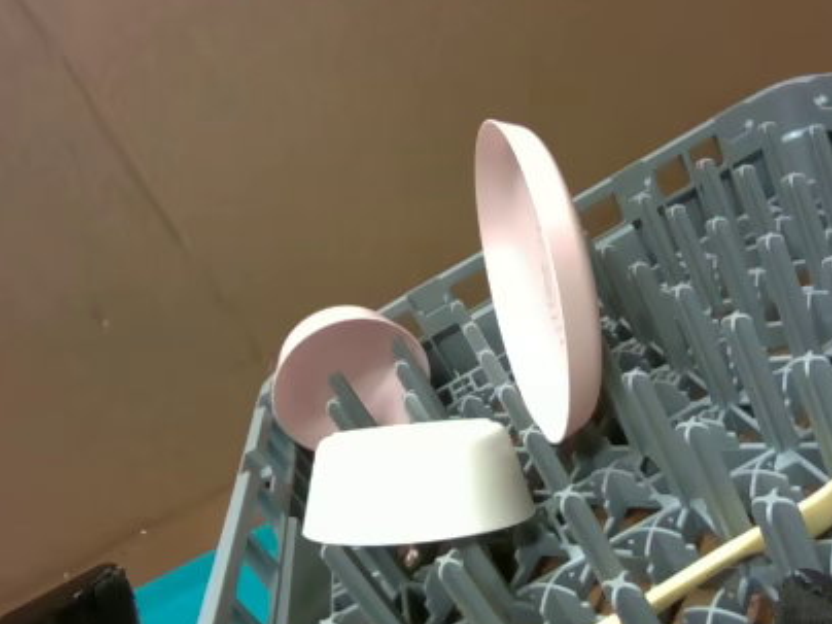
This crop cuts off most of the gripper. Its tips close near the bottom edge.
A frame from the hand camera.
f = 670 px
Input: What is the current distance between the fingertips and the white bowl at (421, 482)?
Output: 8.2 in
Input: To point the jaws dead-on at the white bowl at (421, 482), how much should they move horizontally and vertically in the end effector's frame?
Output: left 0.6 in, then down 4.1 in
